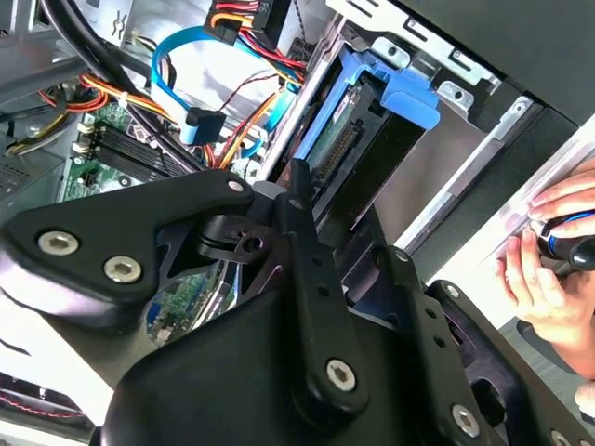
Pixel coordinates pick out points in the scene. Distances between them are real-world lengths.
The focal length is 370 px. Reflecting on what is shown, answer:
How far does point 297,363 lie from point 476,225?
0.468ft

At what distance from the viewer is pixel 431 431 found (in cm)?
6.6

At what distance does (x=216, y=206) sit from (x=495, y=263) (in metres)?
0.388

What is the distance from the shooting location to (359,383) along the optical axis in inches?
2.58

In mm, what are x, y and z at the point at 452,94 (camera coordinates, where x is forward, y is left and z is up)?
(160, -68, 55)

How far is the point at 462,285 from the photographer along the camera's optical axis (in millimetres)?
424

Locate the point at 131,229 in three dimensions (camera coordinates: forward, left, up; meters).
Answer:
(0.078, 0.035, -0.002)

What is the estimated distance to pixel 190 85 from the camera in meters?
0.313

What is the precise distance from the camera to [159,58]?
0.163 metres

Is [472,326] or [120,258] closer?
[120,258]

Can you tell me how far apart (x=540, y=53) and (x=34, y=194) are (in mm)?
373

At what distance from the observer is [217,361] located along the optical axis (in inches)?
2.54

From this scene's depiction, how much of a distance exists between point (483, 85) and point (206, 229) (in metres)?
0.129

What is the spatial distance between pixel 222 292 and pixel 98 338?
265 mm

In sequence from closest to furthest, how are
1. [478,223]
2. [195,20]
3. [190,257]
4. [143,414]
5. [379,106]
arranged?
[143,414] → [190,257] → [379,106] → [478,223] → [195,20]

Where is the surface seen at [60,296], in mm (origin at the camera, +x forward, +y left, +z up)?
(62, 40, -13)

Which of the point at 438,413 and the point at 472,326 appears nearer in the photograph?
the point at 438,413

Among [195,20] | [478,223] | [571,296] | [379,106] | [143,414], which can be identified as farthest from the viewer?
[571,296]

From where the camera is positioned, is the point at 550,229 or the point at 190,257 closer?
the point at 190,257

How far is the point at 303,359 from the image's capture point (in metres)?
0.065

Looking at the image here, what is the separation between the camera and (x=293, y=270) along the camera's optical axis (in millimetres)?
86

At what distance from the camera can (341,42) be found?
161 mm

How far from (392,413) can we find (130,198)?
73mm
